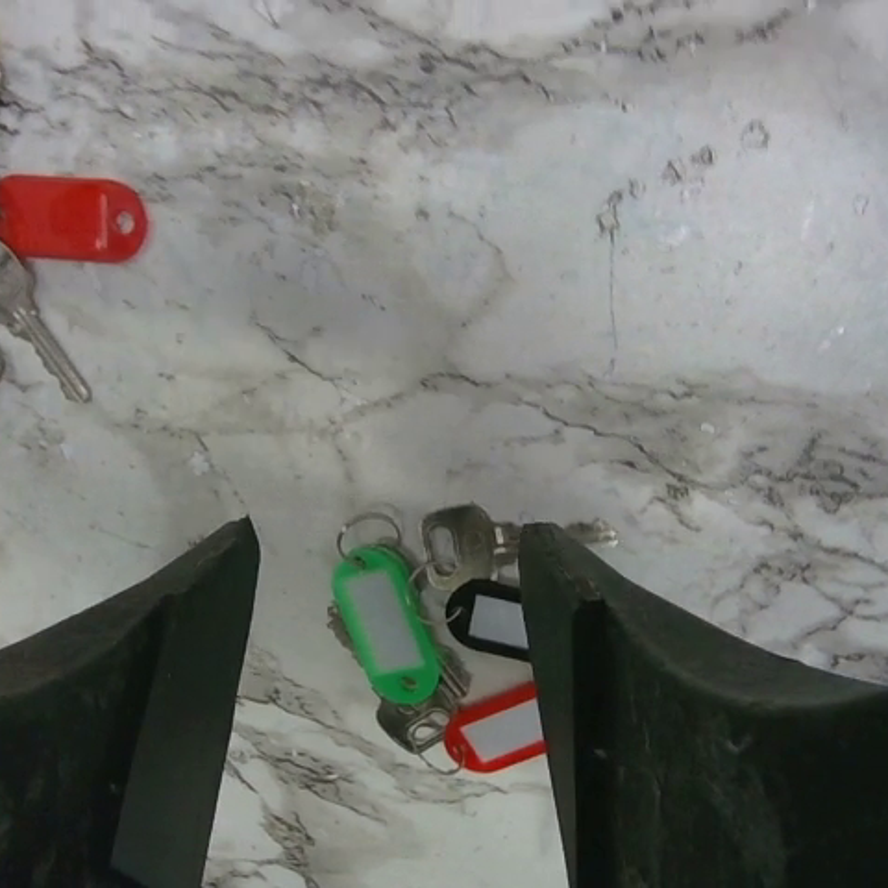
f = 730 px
Which way should the wrist shift in the image, right or left, to go from hovering above the green tag at pixel [372, 591] to hovering above the silver key at pixel [2, 285]?
A: left B: right
-> A
Does nudging the red-tagged key at pixel [49, 217] on its left side, as the camera sees it, move it closer or farther, relative to the green tag at pixel [372, 591]?
A: farther B: closer
-> B
Calling sorted(objects, key=lambda o: o.y) on pixel coordinates with y pointing down, which is last, the green tag at pixel [372, 591] or the red-tagged key at pixel [49, 217]?
A: the green tag B: the red-tagged key
-> A
If the camera panned left, would the silver key at pixel [2, 285]'s distance from the centre of the view grow?
A: yes B: no
-> B
If the next step is backing off from the red-tagged key at pixel [49, 217], which way, left or right in the camera image, should the gripper head?
A: right B: left
-> A
